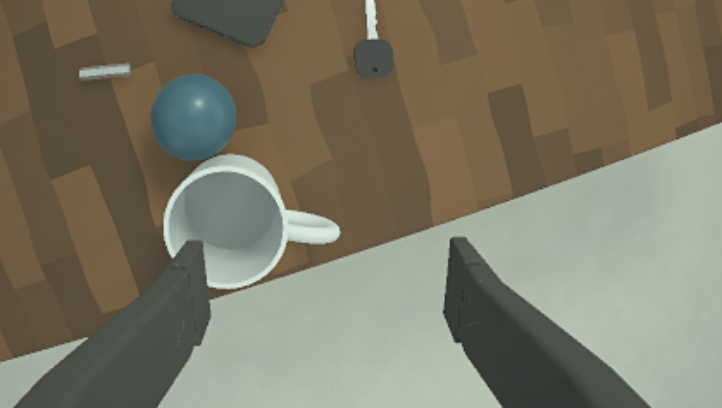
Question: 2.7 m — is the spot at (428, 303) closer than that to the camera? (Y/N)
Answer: Y

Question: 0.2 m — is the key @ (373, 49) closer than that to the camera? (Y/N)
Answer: N

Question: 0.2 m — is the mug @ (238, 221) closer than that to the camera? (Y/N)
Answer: N

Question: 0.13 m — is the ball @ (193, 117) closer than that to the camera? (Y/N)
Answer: N

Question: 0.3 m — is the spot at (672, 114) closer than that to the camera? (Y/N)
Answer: N

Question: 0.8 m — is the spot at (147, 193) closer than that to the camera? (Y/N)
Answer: Y

